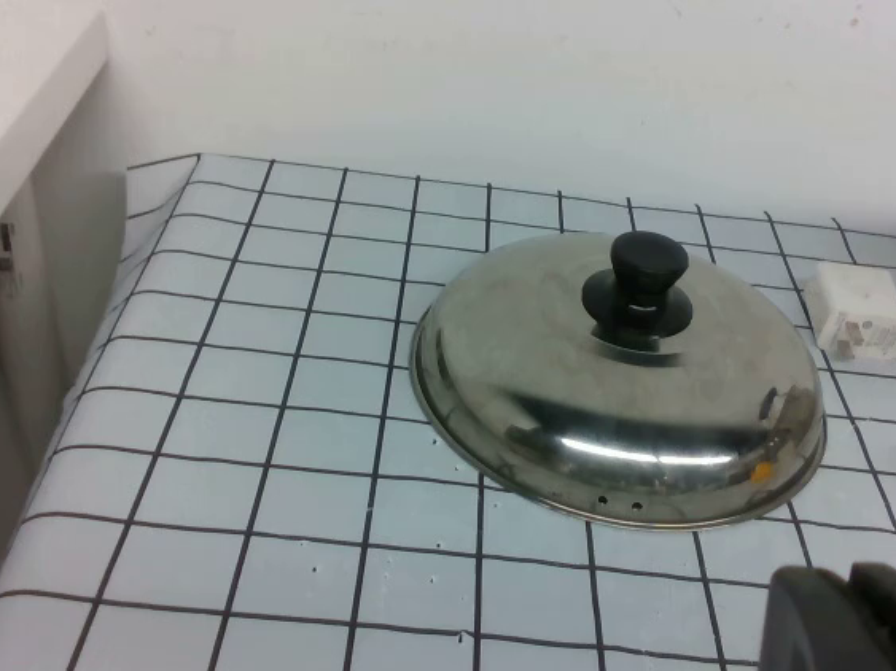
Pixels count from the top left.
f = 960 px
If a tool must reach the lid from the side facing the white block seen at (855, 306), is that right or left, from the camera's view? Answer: right
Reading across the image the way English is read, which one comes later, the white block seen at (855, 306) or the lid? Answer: the white block
